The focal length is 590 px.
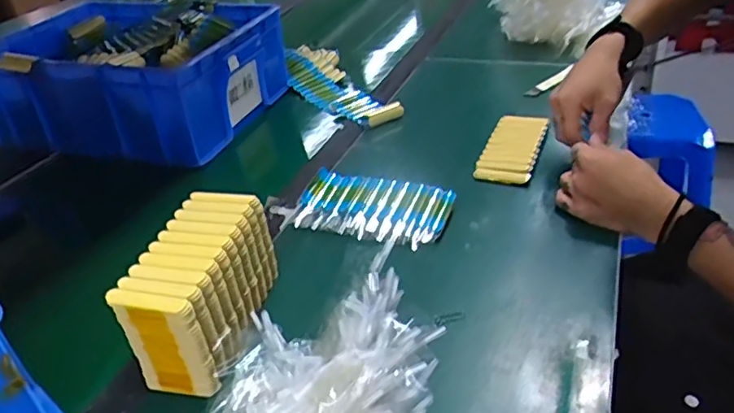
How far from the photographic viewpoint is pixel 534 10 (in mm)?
1079

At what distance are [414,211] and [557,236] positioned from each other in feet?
0.50

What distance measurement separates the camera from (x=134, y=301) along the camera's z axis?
43.2 centimetres

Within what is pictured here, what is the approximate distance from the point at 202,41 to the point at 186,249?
0.52m

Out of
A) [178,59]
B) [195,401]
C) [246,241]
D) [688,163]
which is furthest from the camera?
[688,163]

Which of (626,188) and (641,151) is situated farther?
(641,151)

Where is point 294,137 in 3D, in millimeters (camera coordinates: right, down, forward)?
(-128, -122, 1045)

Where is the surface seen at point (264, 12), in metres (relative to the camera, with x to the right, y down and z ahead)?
(-0.169, -0.322, 0.974)

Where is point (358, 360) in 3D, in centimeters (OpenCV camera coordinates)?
(-0.6, 10.0, 38.2)

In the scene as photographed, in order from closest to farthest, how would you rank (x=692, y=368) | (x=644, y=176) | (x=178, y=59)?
(x=644, y=176) → (x=692, y=368) → (x=178, y=59)

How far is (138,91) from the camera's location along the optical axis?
2.576 feet

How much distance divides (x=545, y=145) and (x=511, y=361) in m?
0.38

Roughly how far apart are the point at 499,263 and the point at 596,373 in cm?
14.4

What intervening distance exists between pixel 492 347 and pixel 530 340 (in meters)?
0.03

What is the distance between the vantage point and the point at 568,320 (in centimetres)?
51.2

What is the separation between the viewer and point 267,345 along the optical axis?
0.44m

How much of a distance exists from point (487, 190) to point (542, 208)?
0.238ft

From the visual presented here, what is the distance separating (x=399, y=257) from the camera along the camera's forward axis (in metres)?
0.58

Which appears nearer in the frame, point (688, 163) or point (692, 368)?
point (692, 368)

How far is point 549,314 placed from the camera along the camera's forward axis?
0.52m

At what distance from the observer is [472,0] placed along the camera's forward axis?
135.7 cm

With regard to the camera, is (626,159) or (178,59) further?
(178,59)

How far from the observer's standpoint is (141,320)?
1.420 ft
